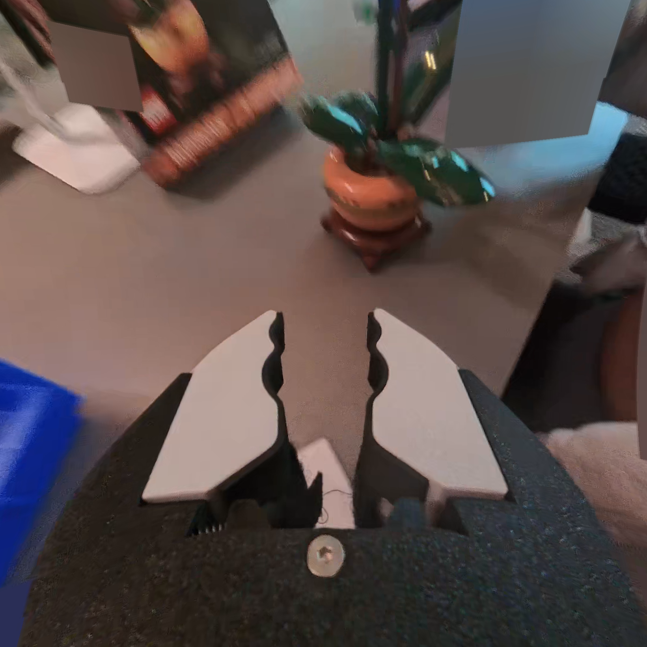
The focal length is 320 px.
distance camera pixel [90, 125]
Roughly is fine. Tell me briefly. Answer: The camera is separated from pixel [90, 125] by 0.42 m.
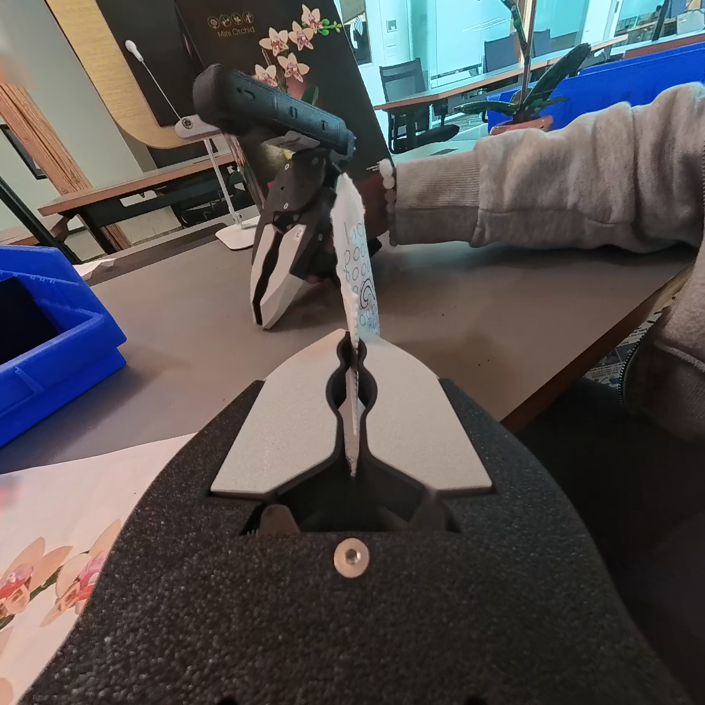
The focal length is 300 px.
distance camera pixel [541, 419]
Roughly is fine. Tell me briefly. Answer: The camera is separated from pixel [541, 419] by 0.25 m.
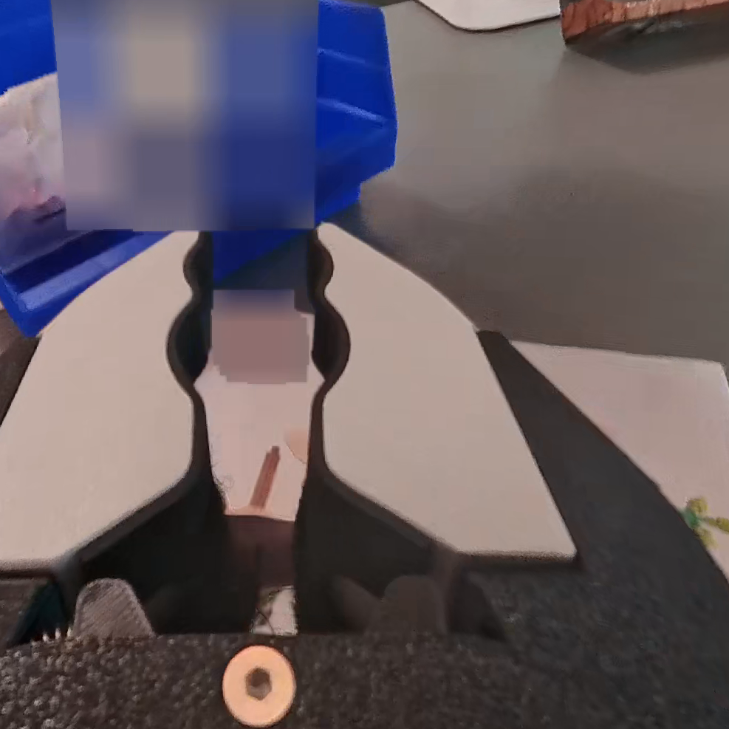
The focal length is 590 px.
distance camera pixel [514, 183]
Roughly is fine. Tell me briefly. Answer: The camera is separated from pixel [514, 183] by 0.34 m.
